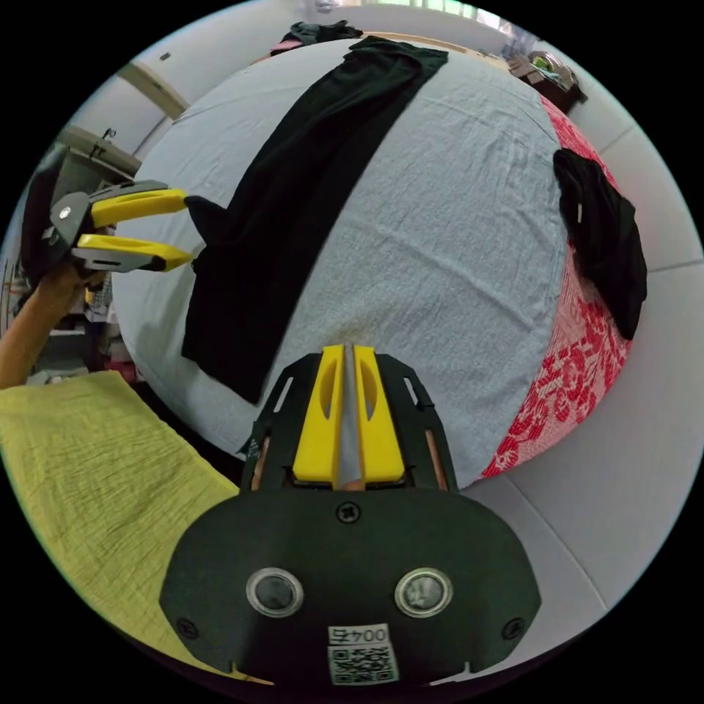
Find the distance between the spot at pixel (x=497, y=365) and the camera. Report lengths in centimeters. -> Around 22.6 cm.
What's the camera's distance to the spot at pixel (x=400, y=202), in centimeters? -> Around 22.3 cm.
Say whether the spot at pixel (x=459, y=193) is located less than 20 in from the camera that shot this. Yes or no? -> Yes.
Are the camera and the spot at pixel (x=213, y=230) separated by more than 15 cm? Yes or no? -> Yes.
